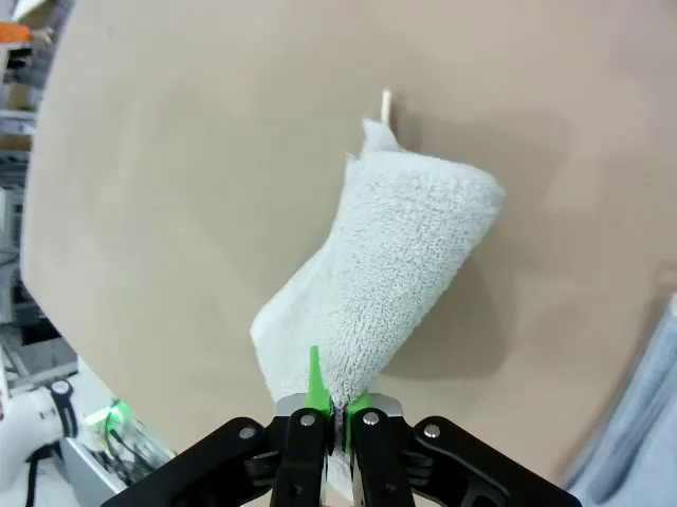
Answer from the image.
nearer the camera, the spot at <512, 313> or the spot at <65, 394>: spot at <512, 313>
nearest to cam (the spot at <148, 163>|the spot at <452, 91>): spot at <452, 91>
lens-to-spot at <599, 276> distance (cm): 20.2
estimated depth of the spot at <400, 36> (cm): 24.3
